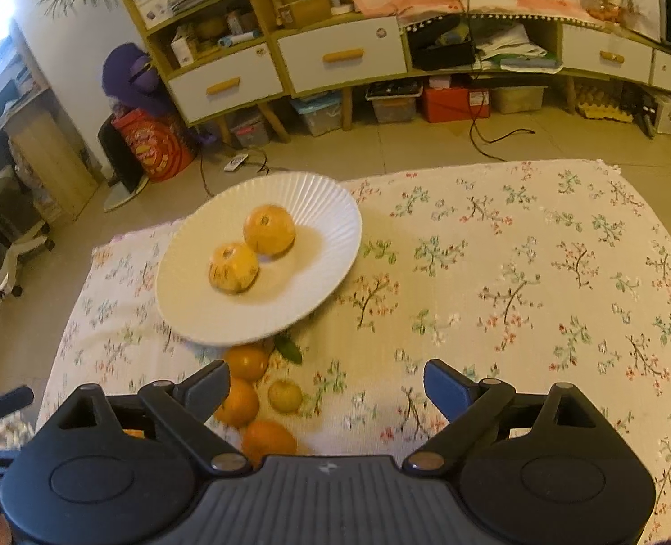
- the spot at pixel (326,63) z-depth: 87 cm.
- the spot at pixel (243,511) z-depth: 4 cm.
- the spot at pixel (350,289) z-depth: 29 cm.
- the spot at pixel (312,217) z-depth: 33 cm.
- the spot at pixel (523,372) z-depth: 21 cm.
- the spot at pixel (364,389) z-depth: 23 cm.
